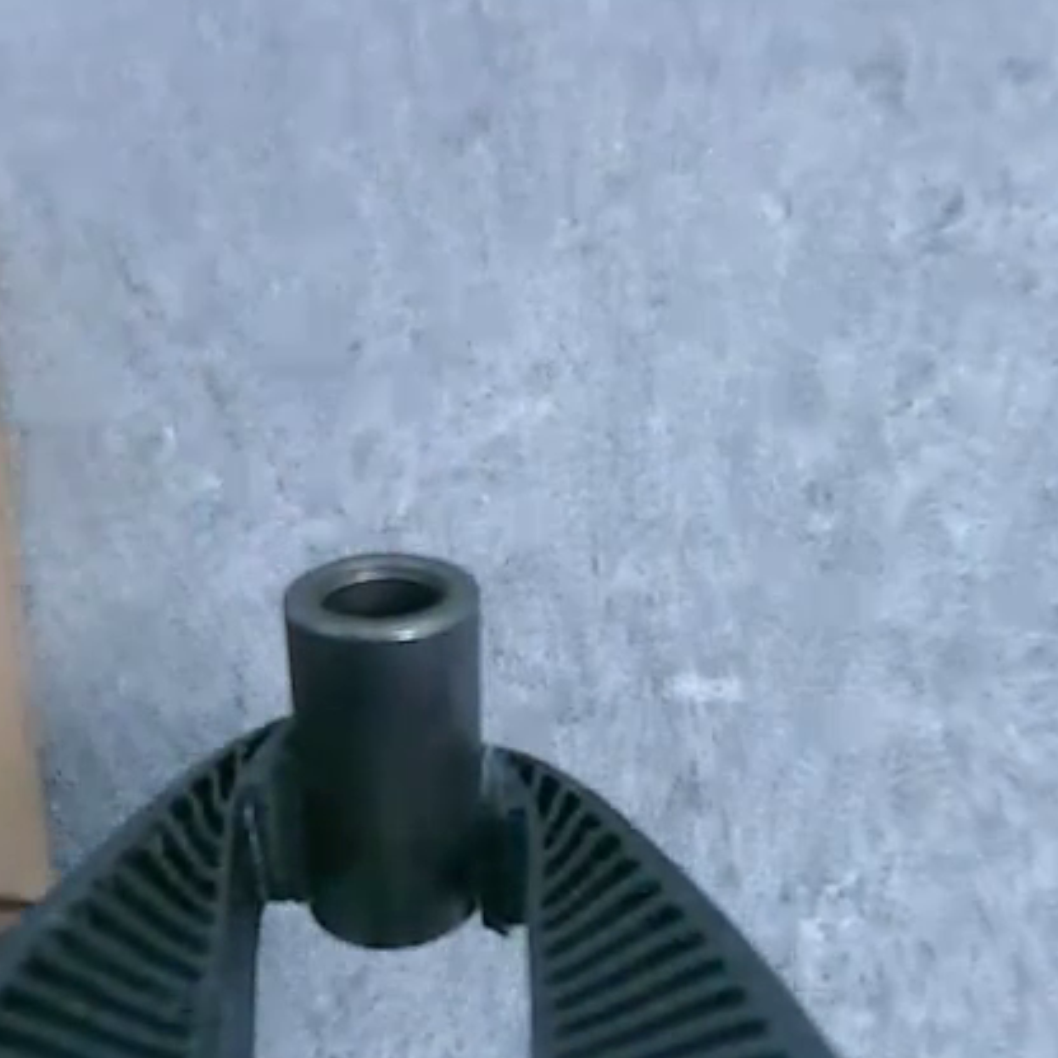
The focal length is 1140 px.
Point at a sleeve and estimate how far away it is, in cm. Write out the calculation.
Location: (380, 682)
Endpoints: (379, 553), (392, 947)
Apparent span = √((392 - 379)² + (947 - 553)²) = 394 px
True span ≈ 4.0 cm
Distance = focal length × true span / apparent span = 1140 × 4.0 / 394 = 11.6 cm
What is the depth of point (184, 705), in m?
0.21
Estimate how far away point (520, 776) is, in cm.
12.0
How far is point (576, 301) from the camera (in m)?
0.23
